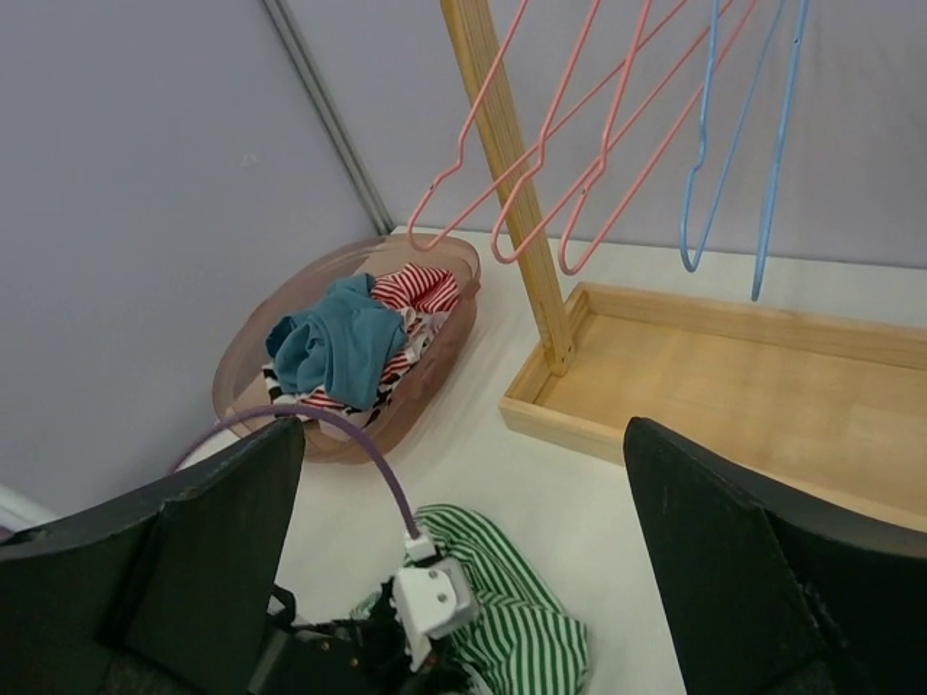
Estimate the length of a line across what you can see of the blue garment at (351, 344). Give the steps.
Physical span ≈ 19.8 cm
Opposite edges: (284, 392), (397, 313)
Span in the image = √((397 - 284)² + (392 - 313)²) = 138 px
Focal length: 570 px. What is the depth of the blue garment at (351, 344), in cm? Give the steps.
Distance = focal length × physical span / span in the image = 570 × 19.8 / 138 = 81.8 cm
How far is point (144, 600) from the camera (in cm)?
7.6
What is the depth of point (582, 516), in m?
0.62
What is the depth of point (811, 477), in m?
0.57
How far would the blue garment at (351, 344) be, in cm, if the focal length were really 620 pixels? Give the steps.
Distance = focal length × physical span / span in the image = 620 × 19.8 / 138 = 89.0 cm
